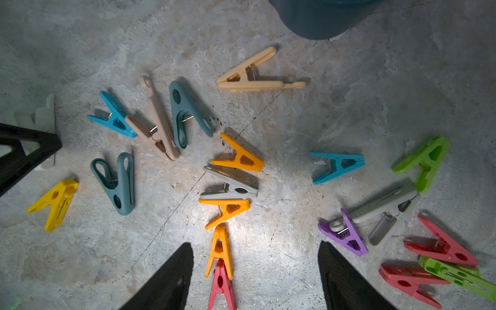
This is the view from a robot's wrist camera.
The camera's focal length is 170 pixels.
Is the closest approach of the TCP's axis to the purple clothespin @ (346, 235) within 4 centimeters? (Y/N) N.
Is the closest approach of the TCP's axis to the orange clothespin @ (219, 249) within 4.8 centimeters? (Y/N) N.
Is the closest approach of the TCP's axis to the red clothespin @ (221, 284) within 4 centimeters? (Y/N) N.
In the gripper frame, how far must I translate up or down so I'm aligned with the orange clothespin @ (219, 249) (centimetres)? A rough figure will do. Down: 7 centimeters.
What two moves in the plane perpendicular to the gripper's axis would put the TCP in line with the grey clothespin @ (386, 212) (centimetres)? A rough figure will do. Right: 13 centimeters, down: 3 centimeters.
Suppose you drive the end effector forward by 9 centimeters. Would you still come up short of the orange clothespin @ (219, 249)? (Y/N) N.
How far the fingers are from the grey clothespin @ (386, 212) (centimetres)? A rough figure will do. 15 centimeters.
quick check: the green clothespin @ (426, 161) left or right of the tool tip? Right.
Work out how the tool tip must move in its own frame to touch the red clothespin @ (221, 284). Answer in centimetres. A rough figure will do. Left: 3 centimeters, down: 10 centimeters, forward: 4 centimeters.
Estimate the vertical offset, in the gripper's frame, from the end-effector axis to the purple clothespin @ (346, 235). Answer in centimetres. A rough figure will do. Down: 5 centimeters.
